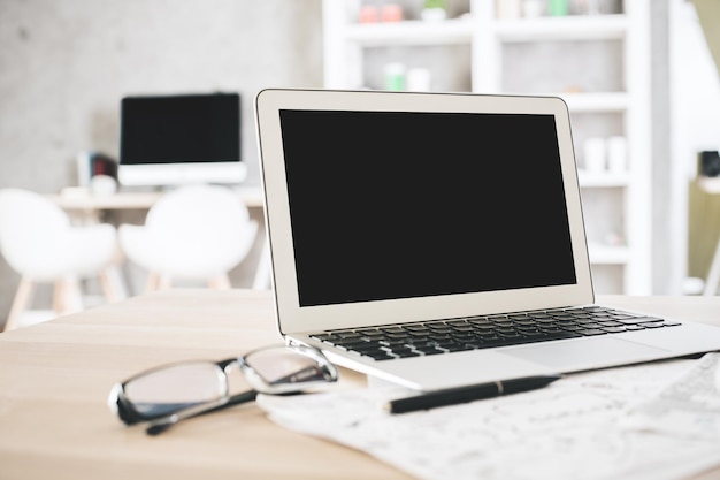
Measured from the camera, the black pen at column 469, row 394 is 693 mm away.
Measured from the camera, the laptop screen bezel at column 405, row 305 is 929 mm away.
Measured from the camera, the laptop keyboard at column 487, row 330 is 866 mm away.
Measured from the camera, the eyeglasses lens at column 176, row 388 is 674 mm away.
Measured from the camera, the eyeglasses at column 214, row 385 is 687 mm away.
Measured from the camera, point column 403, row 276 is 937 mm away.
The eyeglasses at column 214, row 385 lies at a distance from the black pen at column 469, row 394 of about 164 mm.
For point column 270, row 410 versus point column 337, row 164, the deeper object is point column 337, row 164.
